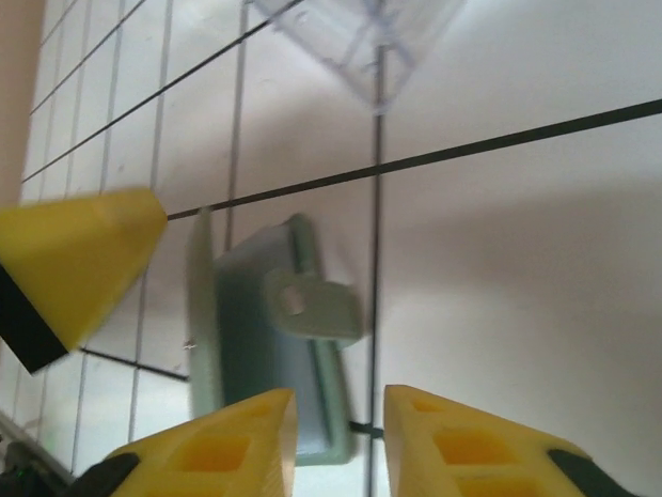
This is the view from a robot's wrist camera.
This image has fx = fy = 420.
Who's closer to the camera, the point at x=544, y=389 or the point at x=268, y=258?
point at x=544, y=389

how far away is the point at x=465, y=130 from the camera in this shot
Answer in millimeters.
146

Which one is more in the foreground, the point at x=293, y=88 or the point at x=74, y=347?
point at x=74, y=347

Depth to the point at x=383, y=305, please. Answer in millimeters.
159

